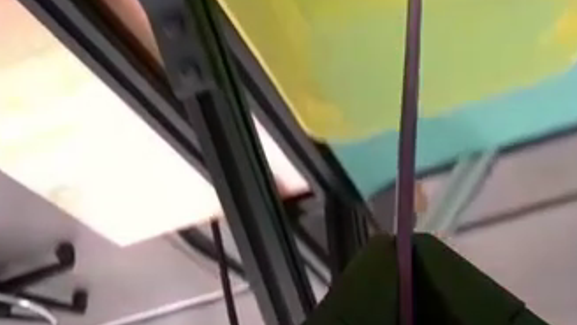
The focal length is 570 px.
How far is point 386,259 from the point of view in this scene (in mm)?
91

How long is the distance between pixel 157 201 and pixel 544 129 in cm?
27.7

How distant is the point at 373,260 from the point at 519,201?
1.80m

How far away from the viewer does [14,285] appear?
1974 mm

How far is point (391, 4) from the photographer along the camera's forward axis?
0.29 m

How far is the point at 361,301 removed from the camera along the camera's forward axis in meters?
0.07

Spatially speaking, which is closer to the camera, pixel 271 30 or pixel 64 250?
pixel 271 30

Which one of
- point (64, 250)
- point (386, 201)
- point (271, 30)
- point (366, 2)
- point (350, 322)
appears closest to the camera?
point (350, 322)

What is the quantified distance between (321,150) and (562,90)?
161 mm

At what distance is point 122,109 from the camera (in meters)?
0.34

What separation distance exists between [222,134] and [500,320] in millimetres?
190

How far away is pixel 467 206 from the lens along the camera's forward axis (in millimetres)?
381

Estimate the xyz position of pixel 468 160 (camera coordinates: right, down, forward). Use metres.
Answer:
(0.127, -0.001, 0.391)

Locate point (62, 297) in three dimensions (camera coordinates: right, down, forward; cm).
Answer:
(-83.0, 50.2, 220.1)

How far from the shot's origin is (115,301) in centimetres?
226.8

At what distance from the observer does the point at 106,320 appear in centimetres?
238.6

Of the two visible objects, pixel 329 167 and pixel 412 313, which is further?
pixel 329 167

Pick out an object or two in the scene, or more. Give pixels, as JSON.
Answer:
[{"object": "slim purplish-dark fork", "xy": [412, 46]}]
